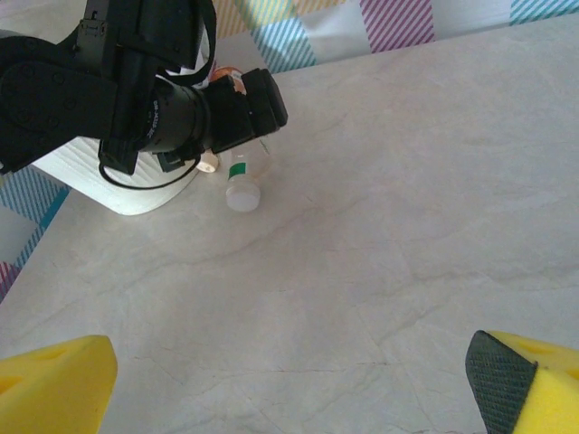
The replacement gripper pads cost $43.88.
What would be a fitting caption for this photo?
A black robot arm reaches over a pale marbled surface, seen from between two yellow gripper fingers.
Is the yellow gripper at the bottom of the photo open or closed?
The yellow gripper is open, with its fingers wide apart.
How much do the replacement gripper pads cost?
The replacement gripper pads cost $43.88.
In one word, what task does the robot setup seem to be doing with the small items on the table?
Tidying
Does the camera see the spot at (24,85) from a shorter distance than the bin @ (128,202)?
yes
